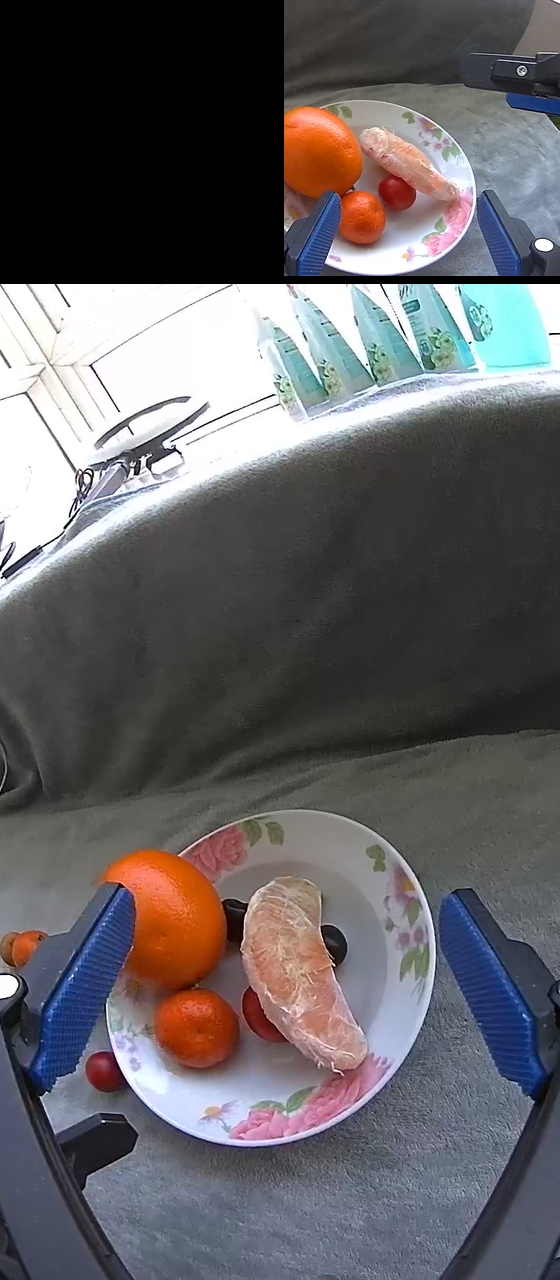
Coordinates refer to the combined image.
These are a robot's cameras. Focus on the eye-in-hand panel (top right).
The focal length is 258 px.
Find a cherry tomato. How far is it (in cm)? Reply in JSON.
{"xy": [397, 192], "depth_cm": 20.4}
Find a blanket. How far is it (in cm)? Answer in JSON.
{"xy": [288, 17], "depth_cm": 24.6}
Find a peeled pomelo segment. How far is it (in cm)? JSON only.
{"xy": [408, 163], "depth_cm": 20.0}
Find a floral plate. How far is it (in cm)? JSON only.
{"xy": [448, 246], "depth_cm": 17.5}
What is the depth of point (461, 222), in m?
0.196
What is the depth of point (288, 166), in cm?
16.2
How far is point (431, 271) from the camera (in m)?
0.185
